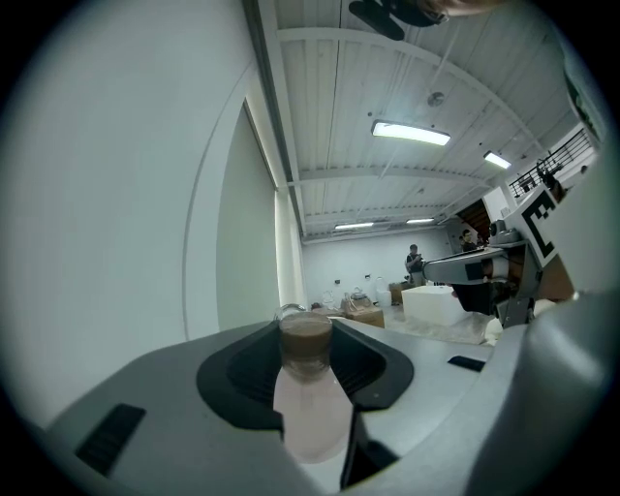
Query: Camera distance of the point at [431, 230]?
(A) 16.6 feet
(B) 10.1 feet
Result: (A)
Query: the depth at the point at [263, 162]?
(A) 7.6 feet
(B) 5.1 feet
(C) 11.3 feet
Result: (B)
Query: At what distance from the camera does the point at [339, 277] appear?
(A) 32.4 feet
(B) 16.1 feet
Result: (B)
Query: Find the distance between the point at [431, 230] and the point at [368, 148].
(A) 33.8 feet
(B) 65.6 feet
(C) 17.4 feet
Result: (C)
